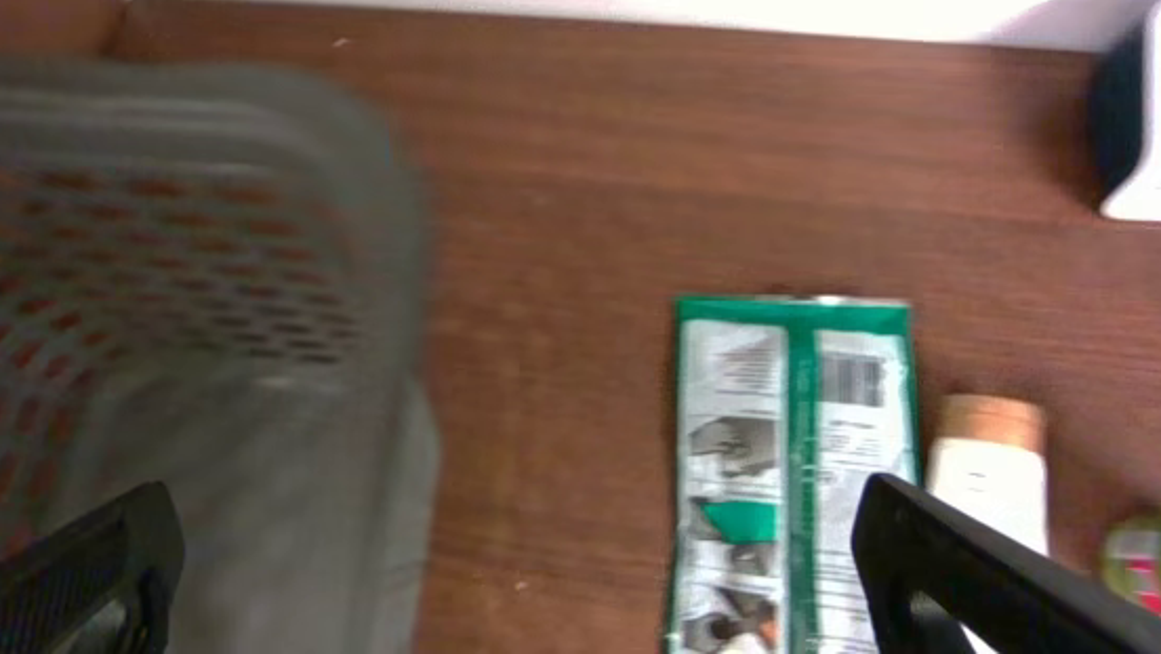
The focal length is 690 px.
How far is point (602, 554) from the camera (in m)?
0.41
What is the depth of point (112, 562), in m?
0.08
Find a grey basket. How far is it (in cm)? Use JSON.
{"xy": [137, 240], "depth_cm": 29.2}
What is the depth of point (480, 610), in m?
0.40
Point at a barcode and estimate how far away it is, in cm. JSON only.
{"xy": [852, 373], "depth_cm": 41.4}
